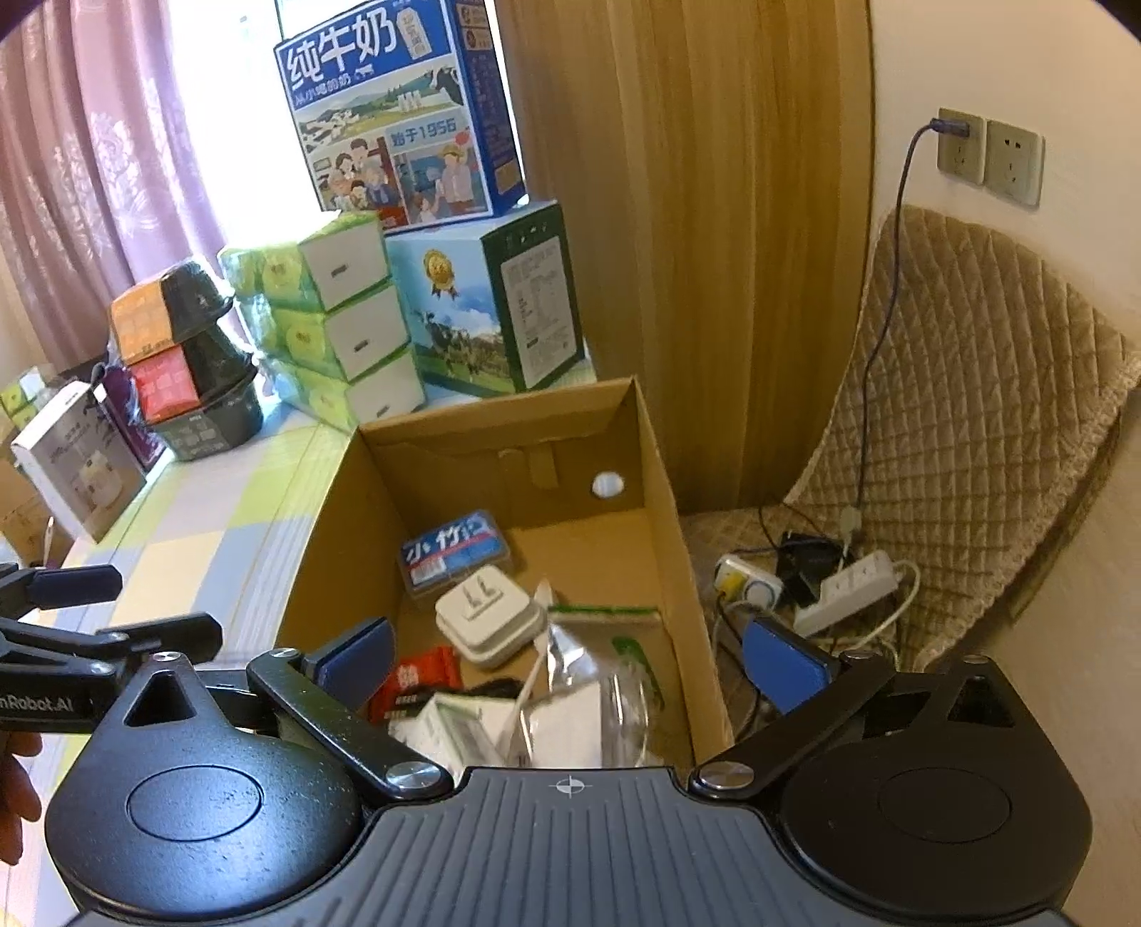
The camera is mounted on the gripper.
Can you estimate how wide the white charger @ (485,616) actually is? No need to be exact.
My estimate is 63 mm.
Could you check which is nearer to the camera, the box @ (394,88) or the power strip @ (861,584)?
The box, by the look of it.
